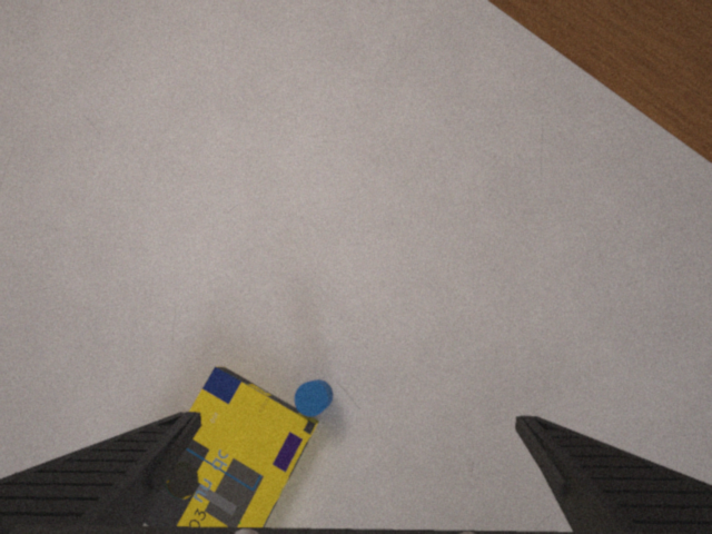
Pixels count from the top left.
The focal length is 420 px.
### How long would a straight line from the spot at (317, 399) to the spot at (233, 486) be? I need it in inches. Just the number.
3.7

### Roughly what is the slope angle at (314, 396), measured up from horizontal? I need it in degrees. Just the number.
0

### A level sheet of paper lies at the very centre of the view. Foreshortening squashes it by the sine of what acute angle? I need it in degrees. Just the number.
76

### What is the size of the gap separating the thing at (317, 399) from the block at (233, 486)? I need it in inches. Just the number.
0.2

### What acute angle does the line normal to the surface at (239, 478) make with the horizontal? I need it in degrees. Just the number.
90

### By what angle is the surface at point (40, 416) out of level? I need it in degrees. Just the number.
0

